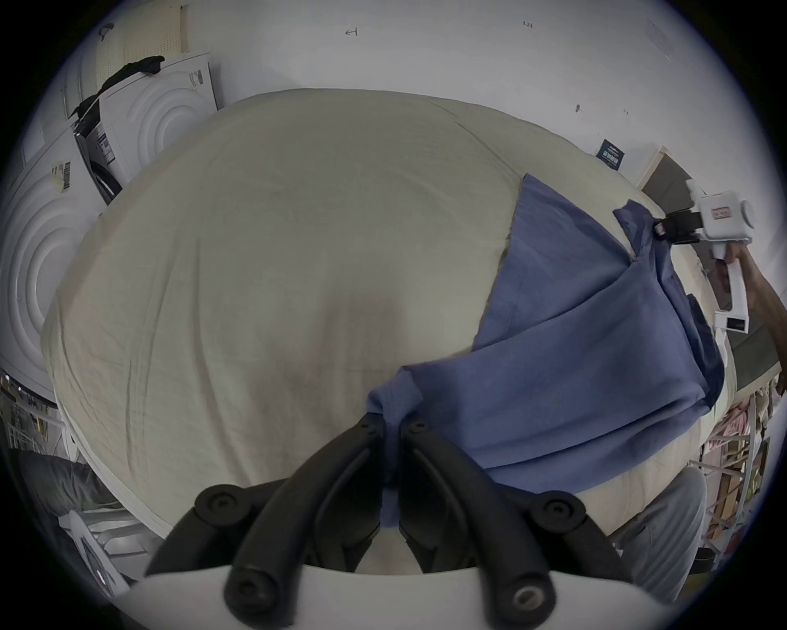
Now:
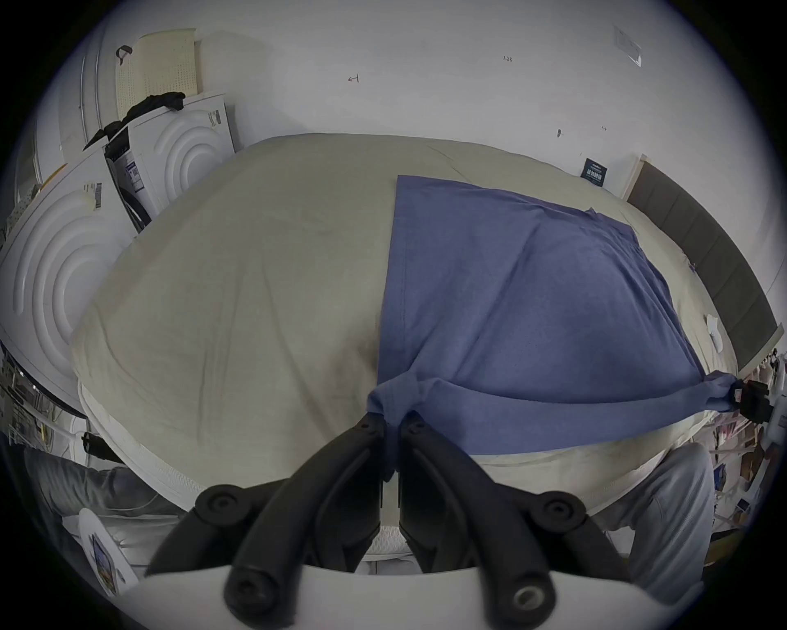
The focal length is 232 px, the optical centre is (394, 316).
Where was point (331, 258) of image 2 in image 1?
[284, 227]
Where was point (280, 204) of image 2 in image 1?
[240, 161]
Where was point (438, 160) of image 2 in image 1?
[442, 115]
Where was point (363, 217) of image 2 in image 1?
[337, 172]
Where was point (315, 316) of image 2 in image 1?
[249, 318]
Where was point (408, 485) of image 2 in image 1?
on the gripper
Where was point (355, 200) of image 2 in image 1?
[332, 151]
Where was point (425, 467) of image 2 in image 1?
on the gripper
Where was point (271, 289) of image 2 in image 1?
[203, 275]
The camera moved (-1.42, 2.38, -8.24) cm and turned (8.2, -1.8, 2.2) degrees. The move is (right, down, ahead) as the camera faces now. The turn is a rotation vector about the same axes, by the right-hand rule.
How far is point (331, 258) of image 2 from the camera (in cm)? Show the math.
Same point in image 1: (284, 227)
Lens distortion: too large to triangulate
Depth by eye: about 26.5 cm
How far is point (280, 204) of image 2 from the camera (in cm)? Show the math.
Same point in image 1: (240, 161)
Lens distortion: too large to triangulate
Depth by eye: about 34.9 cm
